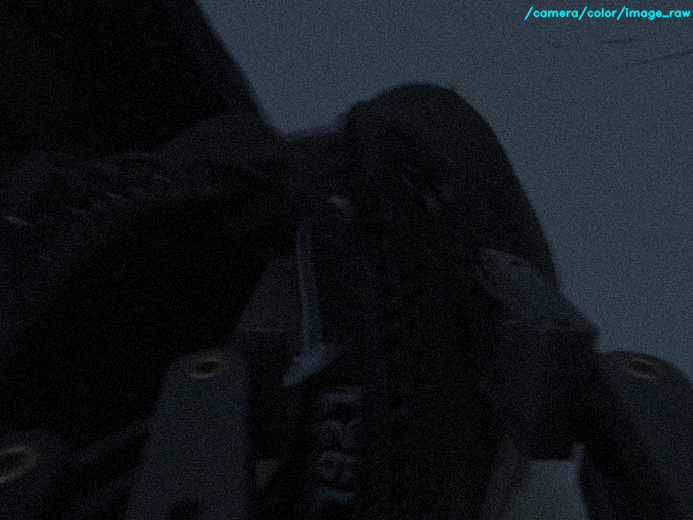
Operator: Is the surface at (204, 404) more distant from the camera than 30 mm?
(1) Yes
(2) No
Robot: 1
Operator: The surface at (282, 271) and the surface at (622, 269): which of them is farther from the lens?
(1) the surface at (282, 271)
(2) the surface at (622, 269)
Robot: 2
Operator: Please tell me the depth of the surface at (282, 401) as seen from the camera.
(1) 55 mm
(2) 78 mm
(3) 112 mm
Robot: 2
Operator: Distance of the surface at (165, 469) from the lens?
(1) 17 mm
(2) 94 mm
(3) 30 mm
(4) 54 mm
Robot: 4
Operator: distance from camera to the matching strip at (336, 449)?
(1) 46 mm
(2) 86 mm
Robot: 2
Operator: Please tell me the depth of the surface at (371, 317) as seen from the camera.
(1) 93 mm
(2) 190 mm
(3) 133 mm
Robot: 1
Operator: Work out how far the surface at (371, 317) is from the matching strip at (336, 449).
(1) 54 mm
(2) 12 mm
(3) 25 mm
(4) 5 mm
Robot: 3
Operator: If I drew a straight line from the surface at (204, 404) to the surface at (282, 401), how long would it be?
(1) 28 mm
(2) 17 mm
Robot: 2
